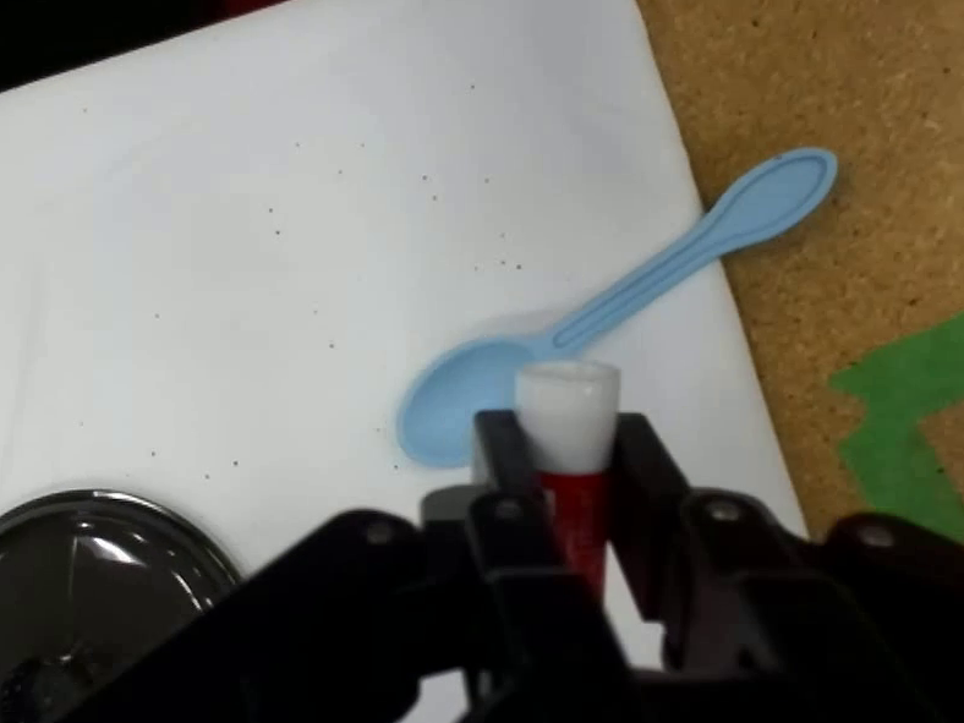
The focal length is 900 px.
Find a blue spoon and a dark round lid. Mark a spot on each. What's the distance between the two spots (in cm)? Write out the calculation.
Blue spoon: pixel (463, 385), depth ≈ 27.7 cm
Dark round lid: pixel (82, 578), depth ≈ 29.2 cm
Difference across the image ≈ 13.8 cm
Depth difference = 29.2 - 27.7 = 1.5 cm
Total distance = sqrt(difference across the image^2 + depth difference^2) = sqrt(13.8^2 + 1.5^2) = 13.9 cm
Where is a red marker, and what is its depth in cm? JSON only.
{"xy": [567, 392], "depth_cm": 15.6}
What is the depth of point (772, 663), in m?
0.09
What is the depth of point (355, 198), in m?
0.29
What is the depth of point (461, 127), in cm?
28.1
